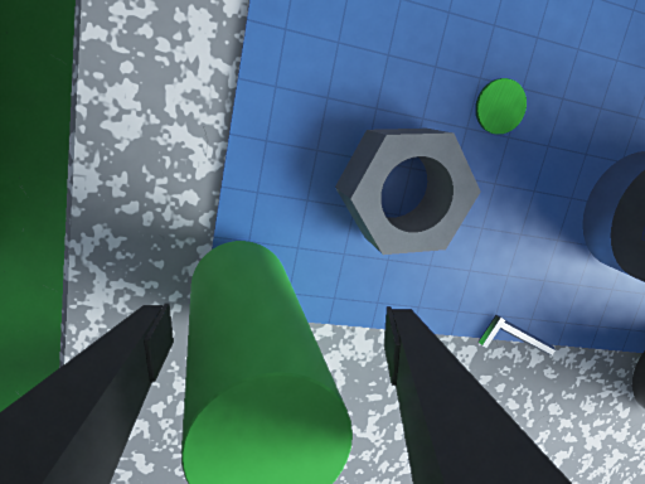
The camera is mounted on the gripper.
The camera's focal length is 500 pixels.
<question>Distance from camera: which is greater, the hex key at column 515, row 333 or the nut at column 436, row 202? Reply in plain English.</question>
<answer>The hex key lies farther out.</answer>
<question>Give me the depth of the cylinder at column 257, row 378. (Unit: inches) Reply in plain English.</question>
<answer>About 3.6 in.</answer>
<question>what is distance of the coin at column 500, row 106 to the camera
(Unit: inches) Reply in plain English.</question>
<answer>Roughly 7.0 in from the viewpoint.</answer>
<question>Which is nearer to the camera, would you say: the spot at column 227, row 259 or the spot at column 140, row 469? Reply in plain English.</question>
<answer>That would be the spot at column 227, row 259.</answer>
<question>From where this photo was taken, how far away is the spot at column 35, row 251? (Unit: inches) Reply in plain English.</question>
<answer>34.6 in from the camera.</answer>
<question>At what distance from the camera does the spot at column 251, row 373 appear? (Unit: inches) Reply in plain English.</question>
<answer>That's 3.7 in.</answer>
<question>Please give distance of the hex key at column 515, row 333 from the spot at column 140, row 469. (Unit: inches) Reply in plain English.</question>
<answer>Roughly 6.2 in in a straight line.</answer>
